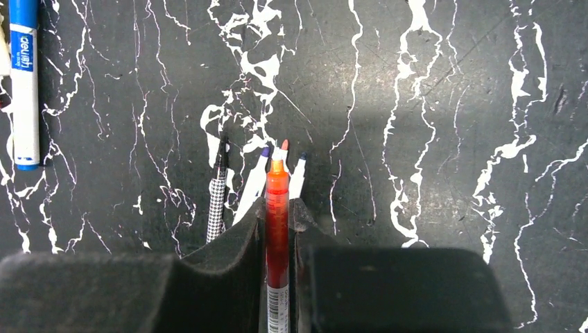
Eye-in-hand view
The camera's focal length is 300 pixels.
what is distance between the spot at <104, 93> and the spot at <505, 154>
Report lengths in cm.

Approximately 29 cm.

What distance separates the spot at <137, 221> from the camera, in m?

Approximately 0.25 m.

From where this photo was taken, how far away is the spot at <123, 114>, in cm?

Approximately 23 cm.

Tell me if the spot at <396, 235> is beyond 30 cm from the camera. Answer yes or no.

No.

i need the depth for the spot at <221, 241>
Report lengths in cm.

Approximately 9 cm.

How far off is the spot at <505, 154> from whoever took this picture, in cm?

Approximately 18 cm.

